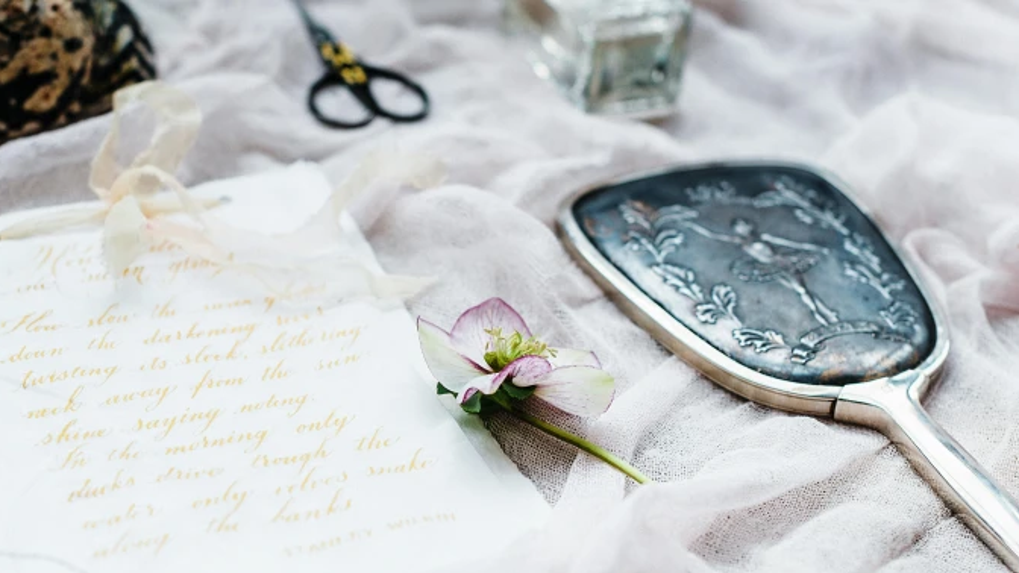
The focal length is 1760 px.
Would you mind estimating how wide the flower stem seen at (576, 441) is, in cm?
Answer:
0.3 centimetres
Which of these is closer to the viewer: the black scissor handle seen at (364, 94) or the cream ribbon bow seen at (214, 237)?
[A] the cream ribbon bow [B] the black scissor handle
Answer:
A
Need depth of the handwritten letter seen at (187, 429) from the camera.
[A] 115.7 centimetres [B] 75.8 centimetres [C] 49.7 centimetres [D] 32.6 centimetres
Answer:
C
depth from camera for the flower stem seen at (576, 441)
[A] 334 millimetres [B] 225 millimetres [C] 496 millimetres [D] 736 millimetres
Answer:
C
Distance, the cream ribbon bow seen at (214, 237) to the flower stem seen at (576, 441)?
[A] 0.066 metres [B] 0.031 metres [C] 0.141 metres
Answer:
C
